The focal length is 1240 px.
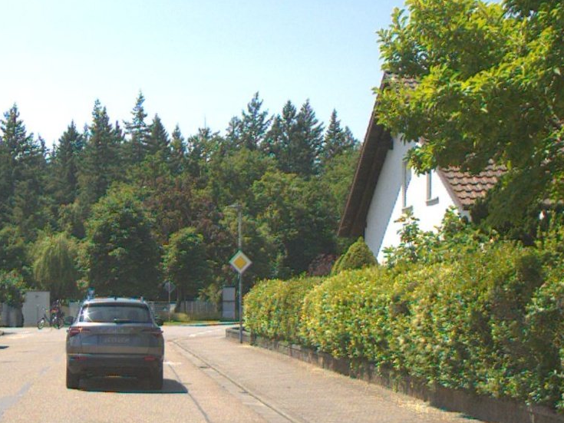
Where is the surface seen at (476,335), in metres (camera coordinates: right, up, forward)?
(2.31, -1.43, 15.22)

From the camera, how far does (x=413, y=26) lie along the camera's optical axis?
40.3ft

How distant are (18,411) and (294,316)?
14.7 meters

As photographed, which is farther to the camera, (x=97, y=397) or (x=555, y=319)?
(x=97, y=397)

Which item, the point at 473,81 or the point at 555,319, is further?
the point at 555,319

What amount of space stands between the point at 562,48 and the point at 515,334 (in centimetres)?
368

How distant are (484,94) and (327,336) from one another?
49.1ft

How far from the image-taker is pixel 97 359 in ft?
69.4

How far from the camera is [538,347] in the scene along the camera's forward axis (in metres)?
13.2

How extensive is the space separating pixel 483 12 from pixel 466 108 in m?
1.61

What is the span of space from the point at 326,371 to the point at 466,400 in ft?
32.7

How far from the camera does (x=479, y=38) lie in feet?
39.4

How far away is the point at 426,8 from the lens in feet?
39.6

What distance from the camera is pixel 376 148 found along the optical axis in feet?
130

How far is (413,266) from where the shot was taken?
71.8 ft

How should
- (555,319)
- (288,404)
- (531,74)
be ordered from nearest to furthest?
(531,74)
(555,319)
(288,404)

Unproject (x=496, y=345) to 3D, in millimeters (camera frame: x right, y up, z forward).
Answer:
(2537, -1532, 15196)

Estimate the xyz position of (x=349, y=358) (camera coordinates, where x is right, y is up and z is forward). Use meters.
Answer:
(1.34, -2.78, 24.90)

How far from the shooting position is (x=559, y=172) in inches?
575

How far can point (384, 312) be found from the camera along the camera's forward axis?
20582 mm

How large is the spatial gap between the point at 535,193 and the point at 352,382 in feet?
31.5

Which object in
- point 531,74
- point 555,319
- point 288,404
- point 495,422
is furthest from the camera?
point 288,404

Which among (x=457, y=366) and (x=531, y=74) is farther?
(x=457, y=366)
